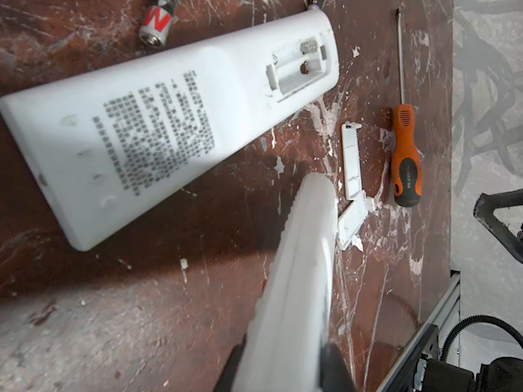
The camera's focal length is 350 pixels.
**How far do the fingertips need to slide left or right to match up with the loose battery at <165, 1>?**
left: 4.6 cm

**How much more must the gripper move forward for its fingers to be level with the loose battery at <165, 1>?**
around 9.2 cm

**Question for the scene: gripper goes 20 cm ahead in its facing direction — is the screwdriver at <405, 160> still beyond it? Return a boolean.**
true

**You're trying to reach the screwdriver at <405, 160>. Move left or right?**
right

